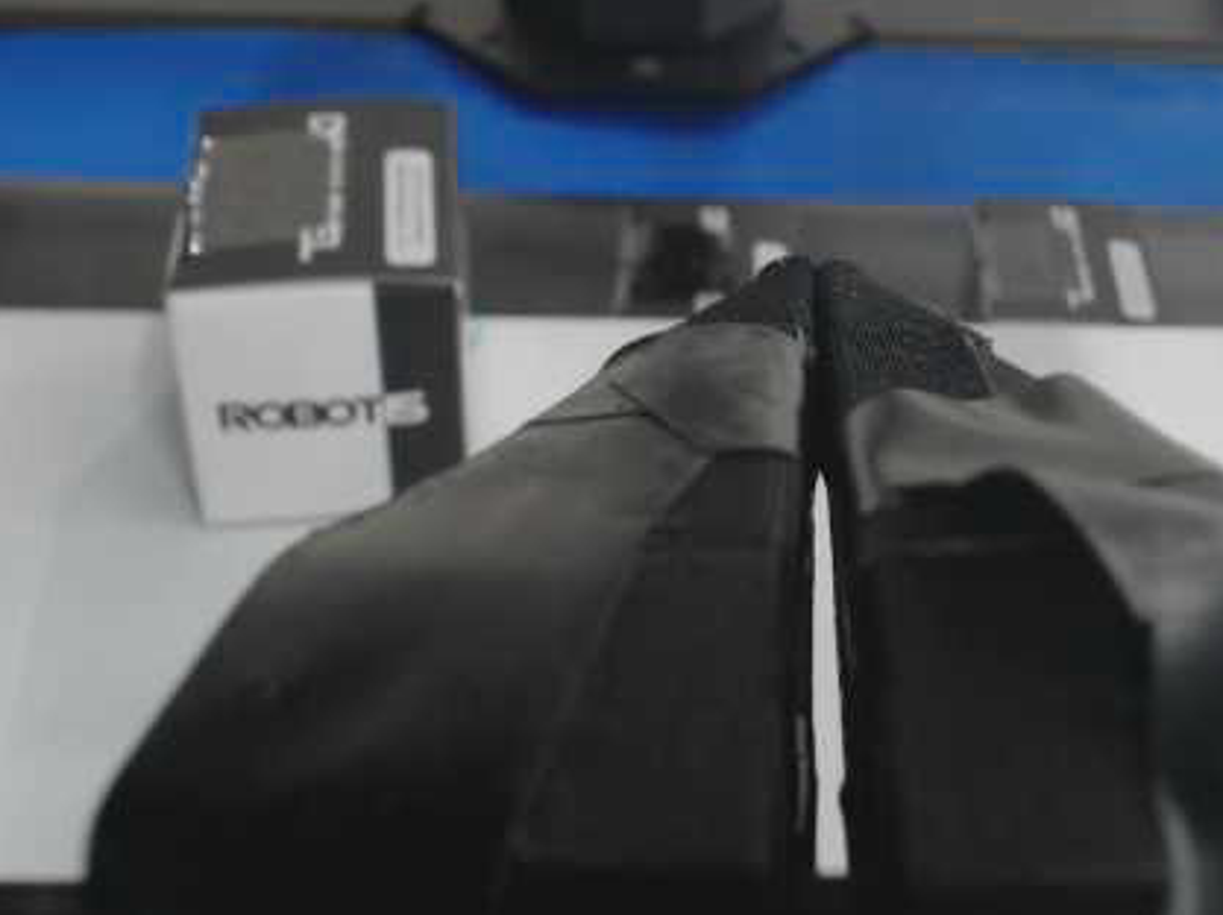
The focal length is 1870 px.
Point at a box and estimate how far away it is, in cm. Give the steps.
Location: (315, 259)
Edges: (169, 317), (465, 304)
Size in the image = √((465 - 169)² + (317 - 304)²) = 296 px
Real size ≈ 5.1 cm
Depth = focal length × real size / size in the image = 1870 × 5.1 / 296 = 32.2 cm
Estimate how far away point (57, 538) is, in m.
0.35
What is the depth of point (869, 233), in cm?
63.9
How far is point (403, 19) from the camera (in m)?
0.84
